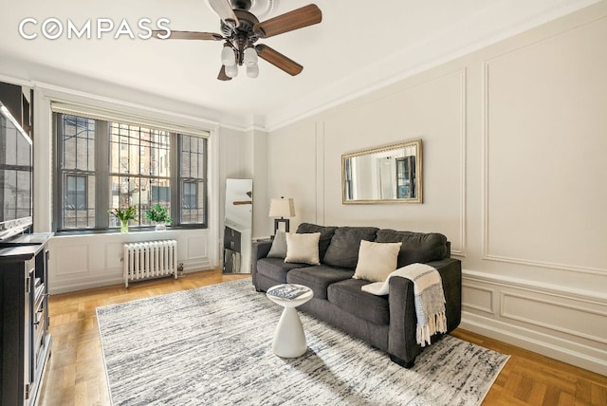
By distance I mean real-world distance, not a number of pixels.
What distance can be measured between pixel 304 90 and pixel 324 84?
1.19 feet

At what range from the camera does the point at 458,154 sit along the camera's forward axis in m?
2.73

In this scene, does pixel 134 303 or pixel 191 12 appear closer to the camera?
pixel 191 12

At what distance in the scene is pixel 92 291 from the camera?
3.79 m

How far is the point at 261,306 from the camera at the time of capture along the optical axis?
319 cm

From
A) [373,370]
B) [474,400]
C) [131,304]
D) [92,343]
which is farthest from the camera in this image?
[131,304]

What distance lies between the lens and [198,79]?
3.76 meters

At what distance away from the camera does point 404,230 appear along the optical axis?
3199mm

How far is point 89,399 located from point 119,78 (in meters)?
3.75

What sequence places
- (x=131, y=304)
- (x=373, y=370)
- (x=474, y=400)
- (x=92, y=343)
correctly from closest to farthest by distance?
(x=474, y=400) < (x=373, y=370) < (x=92, y=343) < (x=131, y=304)

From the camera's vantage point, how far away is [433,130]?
293cm

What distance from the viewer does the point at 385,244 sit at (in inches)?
108

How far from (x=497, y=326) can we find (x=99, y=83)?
5.61m

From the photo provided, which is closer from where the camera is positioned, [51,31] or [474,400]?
[474,400]

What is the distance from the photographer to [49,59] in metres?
3.24

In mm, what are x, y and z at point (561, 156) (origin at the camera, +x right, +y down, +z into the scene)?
(2032, -370, 2148)

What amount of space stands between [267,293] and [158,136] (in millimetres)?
3793

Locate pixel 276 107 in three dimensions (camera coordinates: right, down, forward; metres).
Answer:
(-0.49, -1.72, 4.91)

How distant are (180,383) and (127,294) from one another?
7.97ft

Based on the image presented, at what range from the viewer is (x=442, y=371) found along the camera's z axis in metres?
1.98

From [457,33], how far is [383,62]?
82 centimetres

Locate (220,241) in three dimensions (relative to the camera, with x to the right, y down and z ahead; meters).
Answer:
(-1.55, 0.72, 5.08)

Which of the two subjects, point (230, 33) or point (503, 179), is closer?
point (230, 33)
